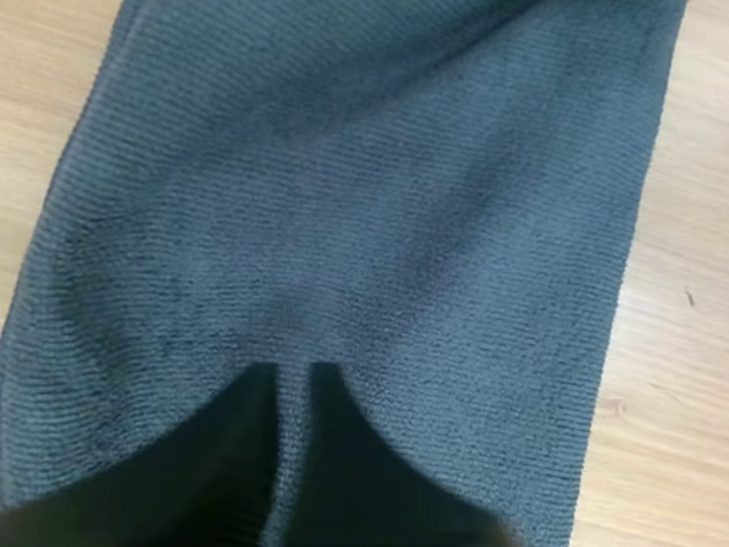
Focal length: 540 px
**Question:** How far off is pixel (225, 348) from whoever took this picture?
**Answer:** Its depth is about 16.1 cm.

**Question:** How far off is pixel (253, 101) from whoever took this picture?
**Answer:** Its depth is about 15.3 cm.

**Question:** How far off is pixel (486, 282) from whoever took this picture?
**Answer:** Its depth is about 17.5 cm.

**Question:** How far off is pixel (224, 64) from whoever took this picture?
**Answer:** Its depth is about 14.5 cm.

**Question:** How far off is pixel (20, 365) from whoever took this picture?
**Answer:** Its depth is about 14.5 cm.

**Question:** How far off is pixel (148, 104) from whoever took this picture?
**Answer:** Its depth is about 14.2 cm.

